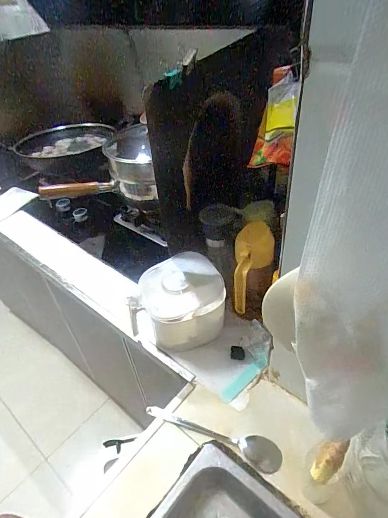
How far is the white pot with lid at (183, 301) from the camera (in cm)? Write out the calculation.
Opposite edges: (181, 253), (180, 351)
Physical size ≈ 17.9 cm
Size in pixels = sqrt((181 - 180)^2 + (351 - 253)^2) = 98 px
Focal length ≈ 330 px
Depth = focal length * physical size / size in pixels = 330 * 17.9 / 98 = 60.3 cm
